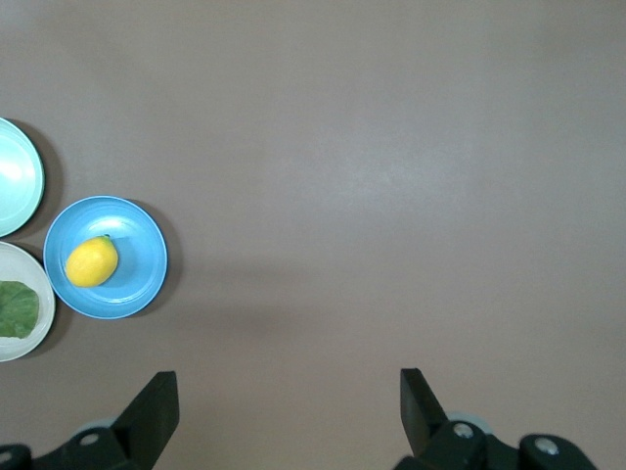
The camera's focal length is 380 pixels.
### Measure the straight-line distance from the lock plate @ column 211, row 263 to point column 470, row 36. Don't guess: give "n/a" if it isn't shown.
n/a

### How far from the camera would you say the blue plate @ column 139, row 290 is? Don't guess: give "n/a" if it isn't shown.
I'd say 62 cm.

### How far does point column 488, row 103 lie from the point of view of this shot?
About 60 cm.

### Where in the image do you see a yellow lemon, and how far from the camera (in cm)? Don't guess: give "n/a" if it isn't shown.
column 91, row 260, 56 cm

